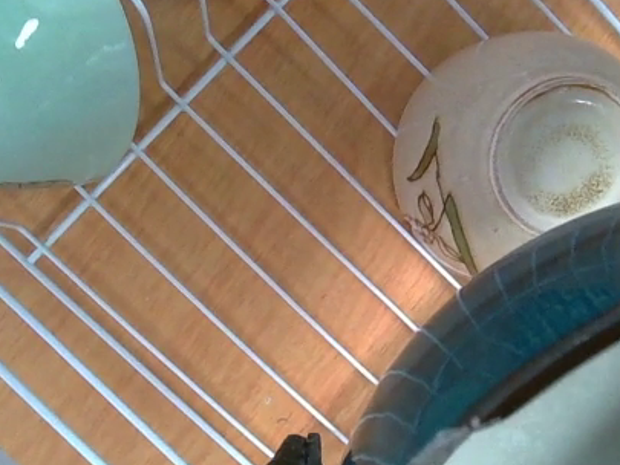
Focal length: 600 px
**the point at (x=45, y=19) or the point at (x=421, y=173) nearer to camera**
point at (x=45, y=19)

**Quick one: depth of the point at (x=610, y=118) in metres? Just the number.**
0.213

**distance from camera to the point at (x=9, y=42) in metres? Just the number.**
0.193

**Could you estimate how far the point at (x=172, y=89) is from the camera in metres? Just the number.**
0.292

**From this vantage point, how far off is the point at (x=182, y=11) in metres? Just the number.**
0.292

**Tell me the distance from the viewpoint to the point at (x=449, y=0). (Unit: metres) Just the number.**
0.287

